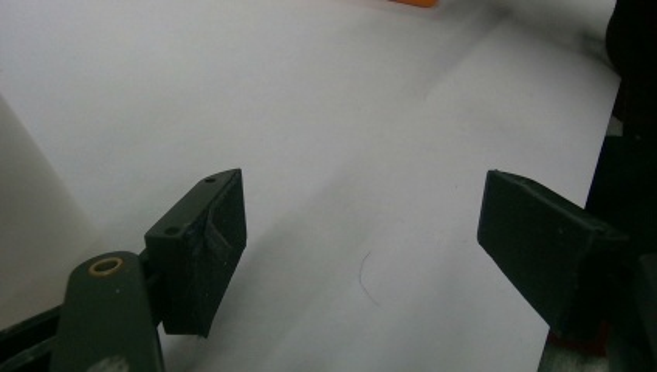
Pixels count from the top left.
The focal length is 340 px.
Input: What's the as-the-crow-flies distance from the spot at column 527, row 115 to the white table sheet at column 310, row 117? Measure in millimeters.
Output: 148
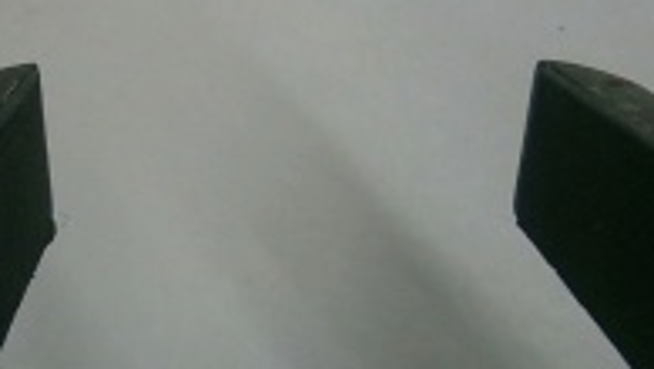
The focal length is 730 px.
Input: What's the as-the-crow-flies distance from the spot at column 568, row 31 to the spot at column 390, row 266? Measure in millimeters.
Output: 67
